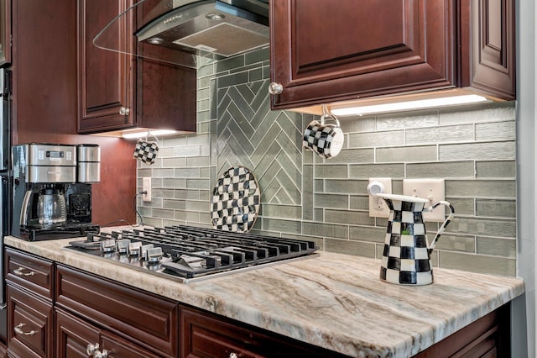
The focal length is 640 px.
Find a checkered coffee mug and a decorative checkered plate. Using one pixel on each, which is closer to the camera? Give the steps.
Checkered coffee mug: at (324, 137), depth ≈ 182.7 cm
Decorative checkered plate: at (235, 200), depth ≈ 235.5 cm
Comparison: 182.7 < 235.5
Closer to the camera: checkered coffee mug
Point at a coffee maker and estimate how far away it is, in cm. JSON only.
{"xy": [54, 190], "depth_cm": 242.5}
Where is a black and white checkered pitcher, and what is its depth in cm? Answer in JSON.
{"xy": [409, 240], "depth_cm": 160.3}
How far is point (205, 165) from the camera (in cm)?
252.6
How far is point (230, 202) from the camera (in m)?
2.370
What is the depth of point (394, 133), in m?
1.898
